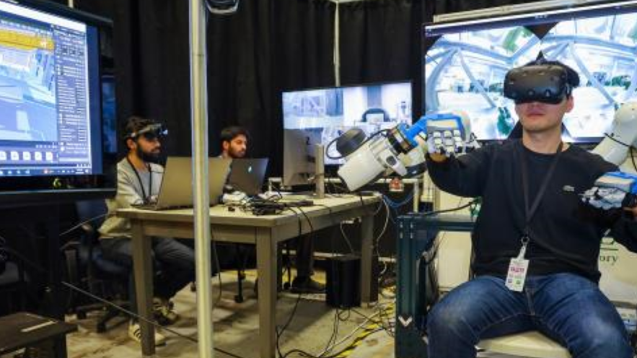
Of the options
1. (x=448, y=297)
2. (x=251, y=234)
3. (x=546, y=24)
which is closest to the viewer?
(x=448, y=297)

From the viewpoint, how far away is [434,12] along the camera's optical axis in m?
4.53

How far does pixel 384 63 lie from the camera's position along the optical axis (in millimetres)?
4755

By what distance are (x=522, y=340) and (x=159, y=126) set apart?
2.12m

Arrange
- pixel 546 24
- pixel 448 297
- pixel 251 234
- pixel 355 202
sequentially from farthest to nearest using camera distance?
1. pixel 355 202
2. pixel 546 24
3. pixel 251 234
4. pixel 448 297

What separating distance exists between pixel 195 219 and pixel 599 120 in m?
2.12

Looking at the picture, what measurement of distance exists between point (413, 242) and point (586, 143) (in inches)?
43.0

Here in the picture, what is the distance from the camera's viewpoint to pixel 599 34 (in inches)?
87.2

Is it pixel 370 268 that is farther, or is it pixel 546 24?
pixel 370 268

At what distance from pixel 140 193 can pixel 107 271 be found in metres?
0.46

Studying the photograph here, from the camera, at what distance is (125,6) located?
3.16 meters

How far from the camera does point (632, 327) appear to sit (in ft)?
6.35

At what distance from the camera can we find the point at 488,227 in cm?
158

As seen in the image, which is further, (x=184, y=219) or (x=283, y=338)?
(x=283, y=338)

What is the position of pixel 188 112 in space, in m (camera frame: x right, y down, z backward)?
(-1.02, -0.52, -3.63)

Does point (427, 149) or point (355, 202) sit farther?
point (355, 202)

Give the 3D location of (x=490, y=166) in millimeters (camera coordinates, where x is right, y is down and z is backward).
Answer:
(605, -44, -1641)

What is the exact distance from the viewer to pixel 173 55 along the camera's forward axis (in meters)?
3.52

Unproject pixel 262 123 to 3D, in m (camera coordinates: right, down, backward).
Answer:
(-0.52, -0.52, -4.29)

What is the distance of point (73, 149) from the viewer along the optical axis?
1.13 meters

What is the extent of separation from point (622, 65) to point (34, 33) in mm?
2389

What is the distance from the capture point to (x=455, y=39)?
2425 millimetres

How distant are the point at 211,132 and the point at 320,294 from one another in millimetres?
1646
